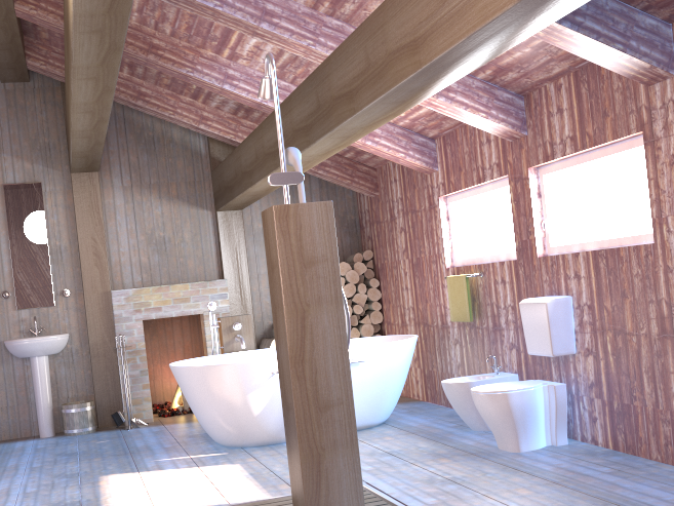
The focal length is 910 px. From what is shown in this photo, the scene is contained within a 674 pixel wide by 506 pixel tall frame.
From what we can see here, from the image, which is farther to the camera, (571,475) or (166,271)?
(166,271)

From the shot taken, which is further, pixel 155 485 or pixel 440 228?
pixel 440 228

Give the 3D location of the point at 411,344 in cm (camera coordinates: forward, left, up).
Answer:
(704, -58, -71)

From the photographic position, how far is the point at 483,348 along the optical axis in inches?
271

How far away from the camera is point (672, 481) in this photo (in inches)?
174

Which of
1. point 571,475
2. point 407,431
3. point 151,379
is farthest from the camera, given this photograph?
point 151,379

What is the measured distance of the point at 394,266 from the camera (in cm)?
866

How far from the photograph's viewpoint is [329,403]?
3751 millimetres

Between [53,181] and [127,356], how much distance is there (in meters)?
1.84

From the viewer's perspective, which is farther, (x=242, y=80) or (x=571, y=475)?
(x=242, y=80)

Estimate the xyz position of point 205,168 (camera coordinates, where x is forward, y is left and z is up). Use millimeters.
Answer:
(9179, 1323, 845)

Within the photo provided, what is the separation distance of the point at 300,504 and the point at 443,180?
159 inches

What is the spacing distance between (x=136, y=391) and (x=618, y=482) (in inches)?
209

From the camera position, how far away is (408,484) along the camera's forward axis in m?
4.92

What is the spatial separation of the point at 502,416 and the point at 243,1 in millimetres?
2925

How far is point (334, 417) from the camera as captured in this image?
12.3ft

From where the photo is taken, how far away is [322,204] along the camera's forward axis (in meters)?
3.80

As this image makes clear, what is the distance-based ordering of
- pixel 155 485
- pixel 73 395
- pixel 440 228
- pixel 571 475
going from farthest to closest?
pixel 73 395, pixel 440 228, pixel 155 485, pixel 571 475

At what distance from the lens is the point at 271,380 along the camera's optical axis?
6.49 meters

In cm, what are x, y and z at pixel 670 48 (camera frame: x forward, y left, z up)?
(447, -161, 98)

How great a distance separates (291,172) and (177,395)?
572cm

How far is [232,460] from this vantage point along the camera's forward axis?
6.20 meters

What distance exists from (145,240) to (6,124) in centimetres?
169
